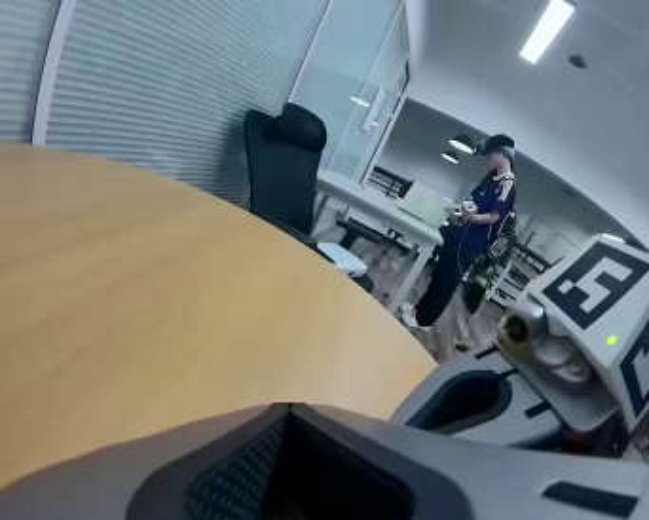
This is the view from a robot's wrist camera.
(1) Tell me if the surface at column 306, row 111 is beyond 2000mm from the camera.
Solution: Nope
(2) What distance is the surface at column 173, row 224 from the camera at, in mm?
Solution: Approx. 349mm
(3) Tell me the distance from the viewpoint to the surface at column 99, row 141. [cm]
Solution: Approx. 59.6cm
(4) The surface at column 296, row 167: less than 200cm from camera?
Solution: Yep
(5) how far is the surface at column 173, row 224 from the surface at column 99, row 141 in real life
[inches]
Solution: Approx. 21.2in
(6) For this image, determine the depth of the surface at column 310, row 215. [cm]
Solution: Approx. 147.9cm
